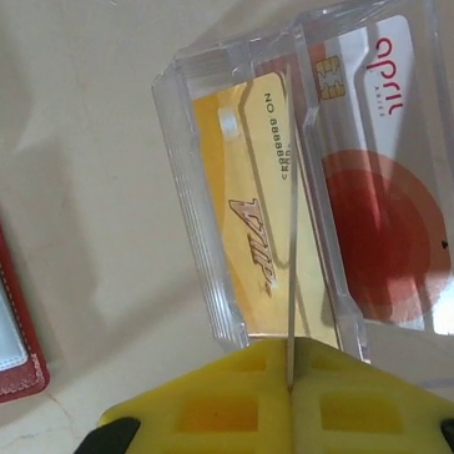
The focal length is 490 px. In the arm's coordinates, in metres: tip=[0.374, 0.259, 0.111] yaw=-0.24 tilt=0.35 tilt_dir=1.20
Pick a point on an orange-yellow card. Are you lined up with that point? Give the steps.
Orange-yellow card: at (250, 228)
Spot straight below the gripper: (281, 277)
Error right in the image ≈ -0.009 m
Error up in the image ≈ 0.013 m
Image right, in the arm's axes = (cos(yaw), sin(yaw)) = (cos(-0.24), sin(-0.24)) = (0.971, -0.238)
Image up, in the arm's axes = (-sin(yaw), cos(yaw)) = (0.238, 0.971)
Move = error right × image right + error up × image up = -0.009 × (0.971, -0.238) + 0.013 × (0.238, 0.971) = (-0.006, 0.015) m
Target = tip + move = (0.374, 0.259) + (-0.006, 0.015) = (0.368, 0.274) m
Length of the move = √((-0.006)² + 0.015²) = 0.016 m
Lined up (within 0.02 m)? 0.016 < 0.02, so yes
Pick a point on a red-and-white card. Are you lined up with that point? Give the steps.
Red-and-white card: at (386, 215)
Spot straight below the gripper: (281, 277)
Error right in the image ≈ 0.030 m
Error up in the image ≈ 0.021 m
Image right, in the arm's axes = (cos(yaw), sin(yaw)) = (cos(-0.24), sin(-0.24)) = (0.971, -0.238)
Image up, in the arm's axes = (-sin(yaw), cos(yaw)) = (0.238, 0.971)
Move = error right × image right + error up × image up = 0.030 × (0.971, -0.238) + 0.021 × (0.238, 0.971) = (0.034, 0.013) m
Target = tip + move = (0.374, 0.259) + (0.034, 0.013) = (0.408, 0.272) m
Length of the move = √(0.034² + 0.013²) = 0.036 m
Lined up (within 0.02 m)? 0.036 ≥ 0.02, so no
